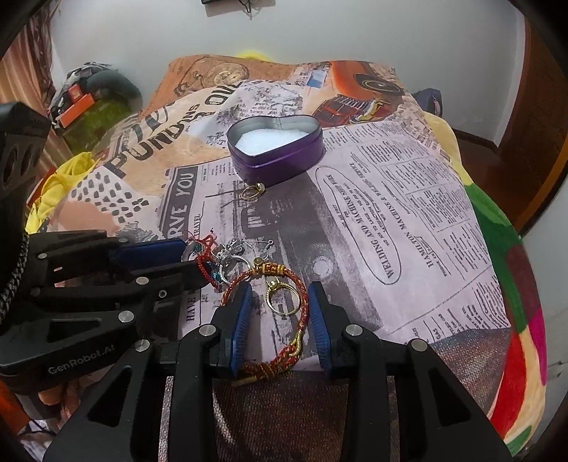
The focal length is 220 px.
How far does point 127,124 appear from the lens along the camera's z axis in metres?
0.79

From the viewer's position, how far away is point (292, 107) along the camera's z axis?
27.5 cm

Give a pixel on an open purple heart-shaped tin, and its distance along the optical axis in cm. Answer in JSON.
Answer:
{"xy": [277, 160], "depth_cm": 18.0}

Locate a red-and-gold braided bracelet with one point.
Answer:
[302,324]

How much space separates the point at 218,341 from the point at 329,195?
139 millimetres

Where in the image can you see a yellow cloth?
(60,185)

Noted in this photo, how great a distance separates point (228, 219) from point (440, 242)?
16.2cm

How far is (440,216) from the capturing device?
14.3cm

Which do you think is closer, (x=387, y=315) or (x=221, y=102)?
(x=387, y=315)

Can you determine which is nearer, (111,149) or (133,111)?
(111,149)

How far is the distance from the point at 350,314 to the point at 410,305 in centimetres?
3.6

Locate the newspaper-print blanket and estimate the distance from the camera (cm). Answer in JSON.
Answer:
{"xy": [408, 220], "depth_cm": 14.2}

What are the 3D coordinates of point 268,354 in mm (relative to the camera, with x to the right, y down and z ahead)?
(-4, 58, 97)

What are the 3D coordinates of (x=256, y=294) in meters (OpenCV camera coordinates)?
(-0.012, 0.034, 0.124)

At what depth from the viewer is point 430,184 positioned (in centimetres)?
16.7

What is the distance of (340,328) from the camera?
0.261ft

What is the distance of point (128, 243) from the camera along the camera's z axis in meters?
0.12

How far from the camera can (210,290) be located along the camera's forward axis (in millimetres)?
128

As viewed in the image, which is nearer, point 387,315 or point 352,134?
point 387,315

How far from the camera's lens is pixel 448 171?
18.3cm

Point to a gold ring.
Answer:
(282,304)

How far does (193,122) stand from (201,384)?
0.987 feet
